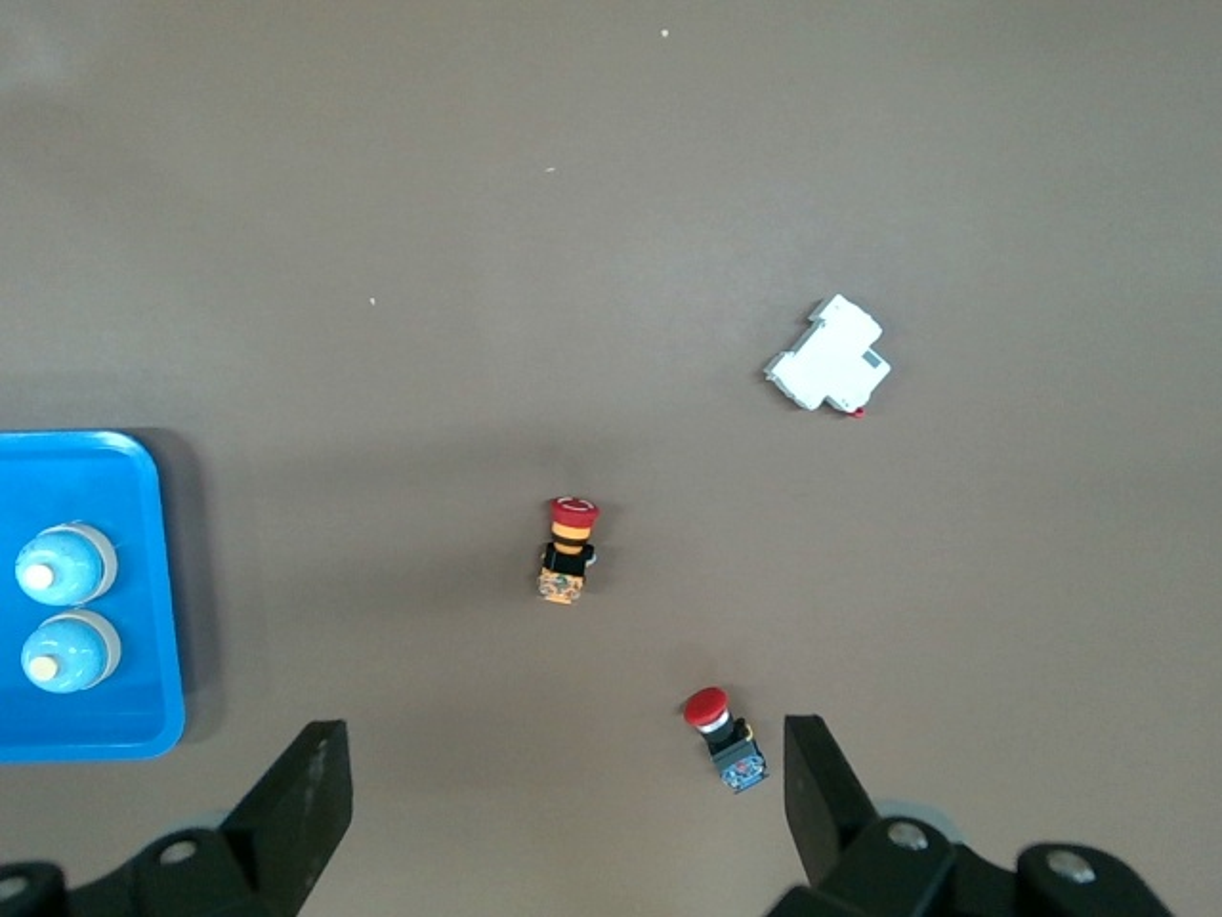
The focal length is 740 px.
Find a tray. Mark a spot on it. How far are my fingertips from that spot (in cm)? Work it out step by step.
Where the fingertips would meet: pixel (567, 730), depth: about 16.4 cm
Tray: pixel (90, 476), depth: about 58.0 cm
Forward = object depth - fingertip depth = 58.0 - 16.4 = 41.6 cm
Right of the fingertips: about -40.5 cm
Down from the fingertips: about -4.8 cm
Total distance = sqrt(forward^2 + right^2 + down^2) = sqrt(41.6^2 + (-40.5)^2 + (-4.8)^2) = 58.3 cm
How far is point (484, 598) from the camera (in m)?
0.594
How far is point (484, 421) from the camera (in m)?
0.574
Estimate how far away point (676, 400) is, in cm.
57.1
